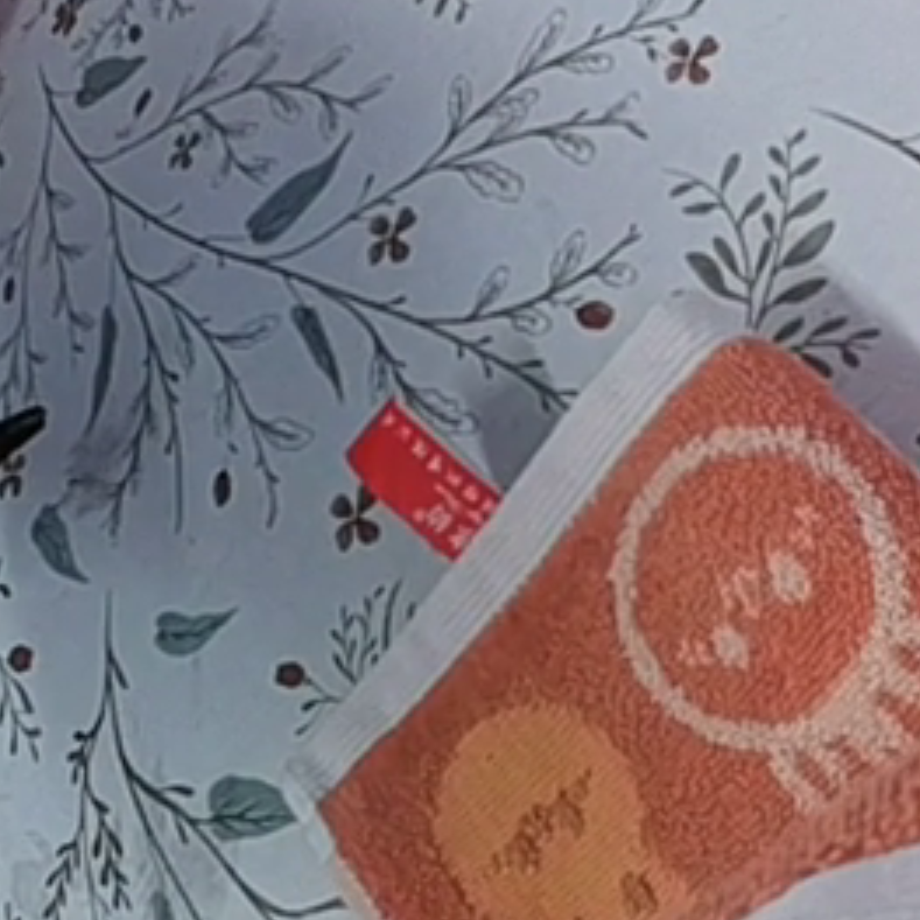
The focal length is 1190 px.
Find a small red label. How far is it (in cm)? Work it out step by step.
Pixel: (404, 463)
Opposite edges: (364, 430), (477, 529)
Size in the image = sqrt((477 - 364)^2 + (529 - 430)^2) = 150 px
True size ≈ 2.7 cm
Distance from the camera = focal length * true size / size in the image = 1190 * 2.7 / 150 = 21.4 cm
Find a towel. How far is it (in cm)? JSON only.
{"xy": [627, 813], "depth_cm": 19.2}
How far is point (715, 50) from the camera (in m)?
0.215
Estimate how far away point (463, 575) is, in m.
0.210
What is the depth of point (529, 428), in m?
0.224
